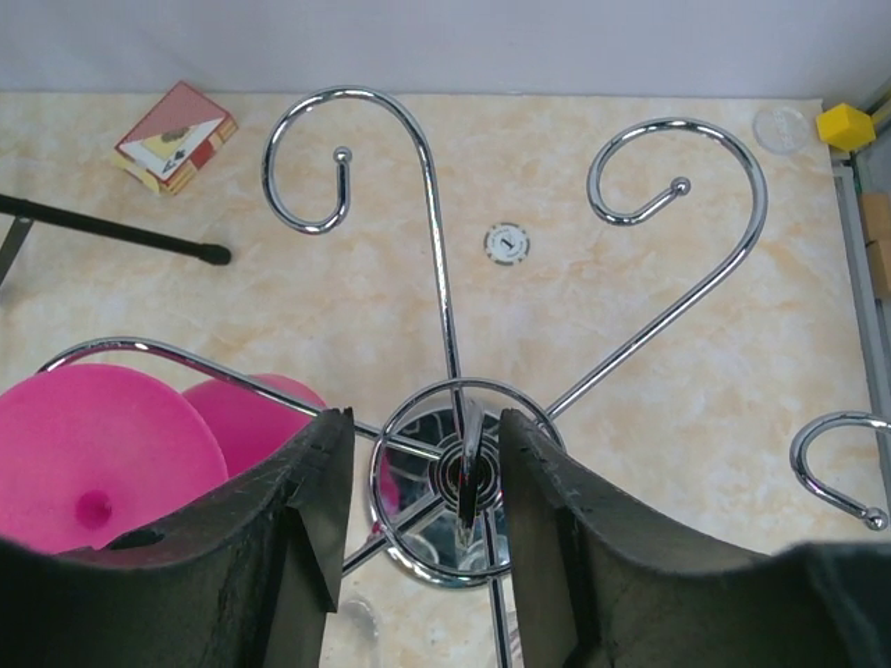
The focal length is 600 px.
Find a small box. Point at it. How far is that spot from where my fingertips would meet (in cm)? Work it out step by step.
Where the fingertips would meet: pixel (421, 421), depth ≈ 14.9 cm
Small box: pixel (184, 128), depth ≈ 54.7 cm
Forward = object depth - fingertip depth = 54.7 - 14.9 = 39.8 cm
Right of the fingertips ≈ -22.8 cm
Down from the fingertips ≈ -21.2 cm
Straight-line distance = √(forward² + right² + down²) = √(39.8² + (-22.8)² + (-21.2)²) = 50.5 cm
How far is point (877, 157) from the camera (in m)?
0.579
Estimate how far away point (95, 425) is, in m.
0.156
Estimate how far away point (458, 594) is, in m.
0.462
